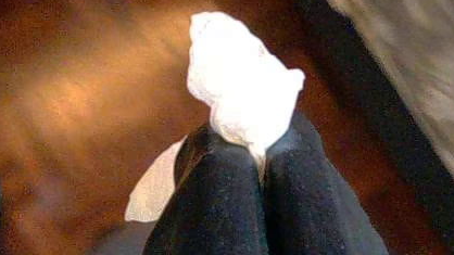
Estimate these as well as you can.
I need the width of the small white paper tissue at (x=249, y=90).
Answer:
roughly 1 inch
